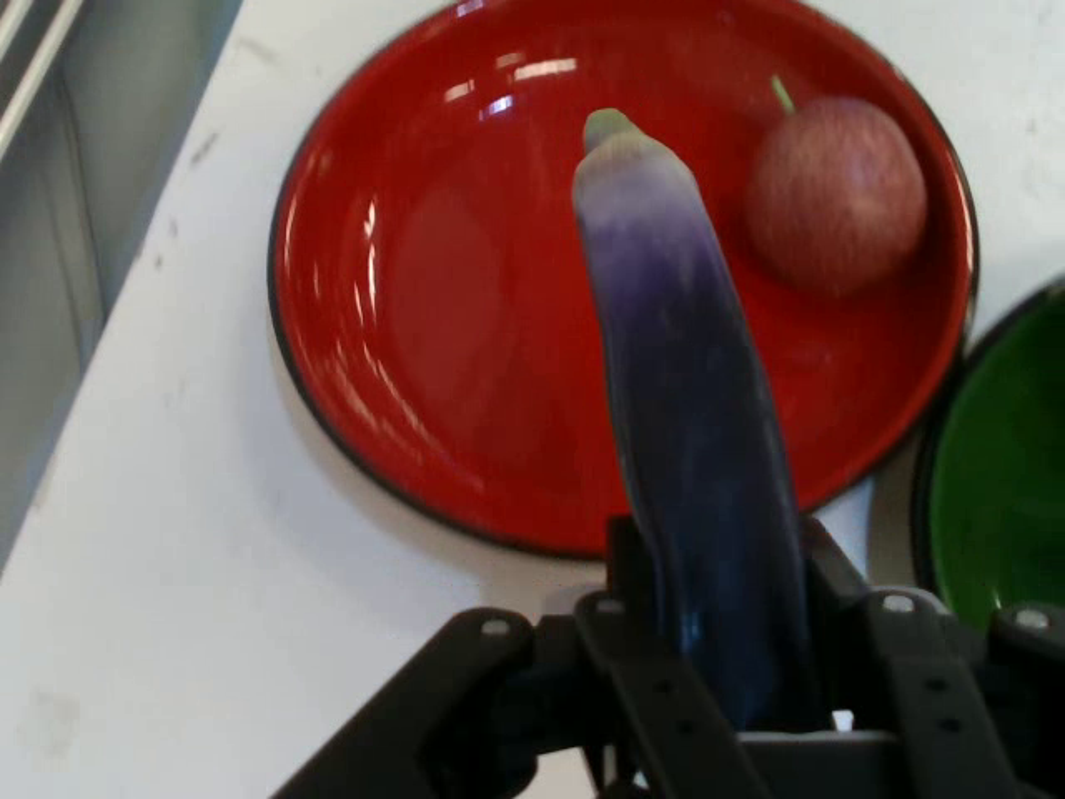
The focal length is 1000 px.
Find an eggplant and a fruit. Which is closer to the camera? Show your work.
Eggplant: at (691, 451), depth ≈ 15.5 cm
Fruit: at (836, 195), depth ≈ 32.6 cm
Compare the depths: 15.5 < 32.6
Answer: eggplant
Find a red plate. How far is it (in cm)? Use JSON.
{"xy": [418, 318], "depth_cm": 38.1}
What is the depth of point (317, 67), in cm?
43.6
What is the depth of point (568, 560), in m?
0.309
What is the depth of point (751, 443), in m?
0.155
